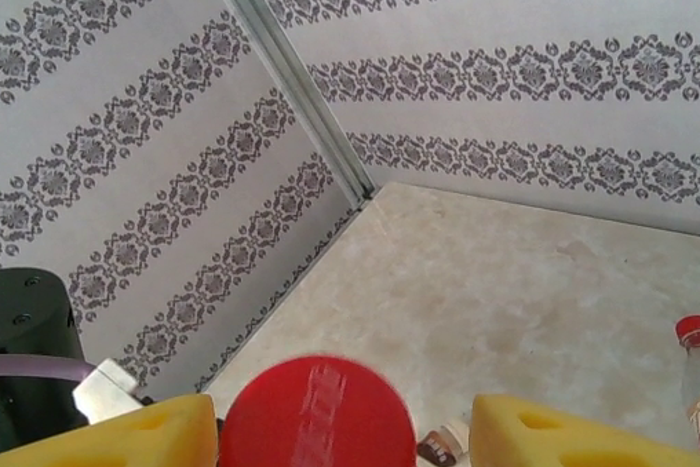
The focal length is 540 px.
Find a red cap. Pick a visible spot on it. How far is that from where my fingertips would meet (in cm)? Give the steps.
Where the fingertips would meet: pixel (344, 419), depth ≈ 9.3 cm
Red cap: pixel (317, 436), depth ≈ 8.0 cm
Ahead = object depth − fingertip depth = 8.0 − 9.3 = -1.3 cm
Right of the fingertips ≈ -0.4 cm
Down from the fingertips ≈ -0.3 cm
Total distance = √(ahead² + right² + down²) = √((-1.3)² + (-0.4)² + (-0.3)²) = 1.4 cm
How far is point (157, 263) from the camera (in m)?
0.772
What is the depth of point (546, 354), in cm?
56.4
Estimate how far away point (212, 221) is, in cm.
81.9
